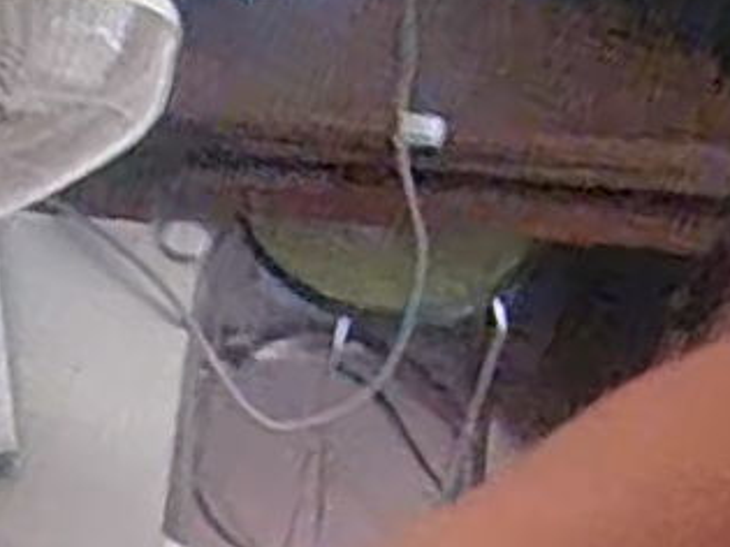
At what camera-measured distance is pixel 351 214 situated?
4.102 ft

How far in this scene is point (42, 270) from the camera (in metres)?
1.102

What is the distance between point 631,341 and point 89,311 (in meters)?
0.531

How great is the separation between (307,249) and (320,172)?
0.114 meters

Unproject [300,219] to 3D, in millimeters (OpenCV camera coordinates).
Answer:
(-58, -47, 1259)

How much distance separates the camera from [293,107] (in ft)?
3.786

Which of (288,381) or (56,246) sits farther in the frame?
(288,381)

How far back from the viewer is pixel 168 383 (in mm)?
1148

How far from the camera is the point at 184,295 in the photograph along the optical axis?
1.106 m

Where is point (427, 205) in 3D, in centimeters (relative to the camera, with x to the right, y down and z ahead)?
(4.9, -5.6, 122.5)

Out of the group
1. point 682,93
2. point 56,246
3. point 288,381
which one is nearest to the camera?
point 56,246

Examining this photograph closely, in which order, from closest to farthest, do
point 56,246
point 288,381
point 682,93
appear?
point 56,246 < point 682,93 < point 288,381

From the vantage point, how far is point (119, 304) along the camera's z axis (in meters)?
1.114

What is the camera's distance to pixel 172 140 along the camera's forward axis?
3.828 feet

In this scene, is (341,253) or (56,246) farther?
(341,253)

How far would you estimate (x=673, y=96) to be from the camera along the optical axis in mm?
1253

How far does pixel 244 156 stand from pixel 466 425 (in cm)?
73.0

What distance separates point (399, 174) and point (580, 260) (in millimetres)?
191

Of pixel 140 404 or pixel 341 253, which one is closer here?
pixel 140 404

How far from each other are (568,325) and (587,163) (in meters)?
0.246

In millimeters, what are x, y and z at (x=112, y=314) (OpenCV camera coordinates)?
(-198, 31, 1119)

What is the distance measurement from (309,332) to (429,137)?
802 millimetres

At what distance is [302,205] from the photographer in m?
1.242
